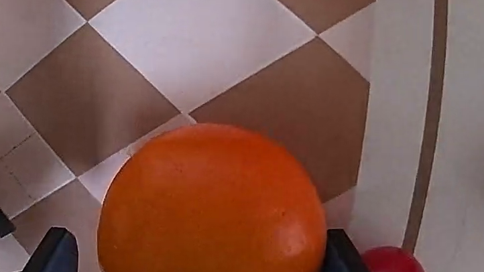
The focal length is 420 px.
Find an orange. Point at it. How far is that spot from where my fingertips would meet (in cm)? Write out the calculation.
Where the fingertips would meet: pixel (198, 241), depth ≈ 12.9 cm
Orange: pixel (212, 227), depth ≈ 9.5 cm
Ahead = object depth − fingertip depth = 9.5 − 12.9 = -3.4 cm
Right of the fingertips ≈ 0.3 cm
Down from the fingertips ≈ -1.3 cm
Distance = √(ahead² + right² + down²) = √((-3.4)² + 0.3² + (-1.3)²) = 3.7 cm
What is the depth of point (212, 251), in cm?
9.4
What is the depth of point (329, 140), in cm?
13.0
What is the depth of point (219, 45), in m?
0.14
